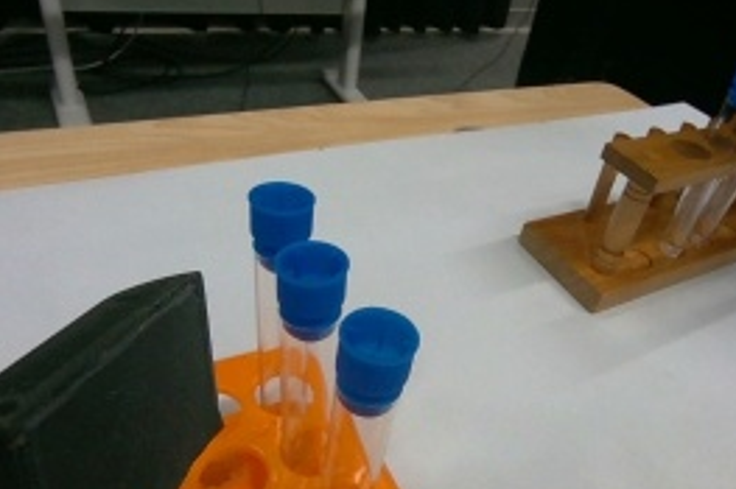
**Horizontally in the photo, is the path from the wooden rack at (594, 244) to the blue cap at (376, 333) to the right or to the left?**
Left

**width of the blue cap at (376, 333) less than 3 centimeters? True or false?**
True

**When the wooden rack at (594, 244) is the comparison point, does the blue cap at (376, 333) sit closer to the camera or farther from it?**
Closer

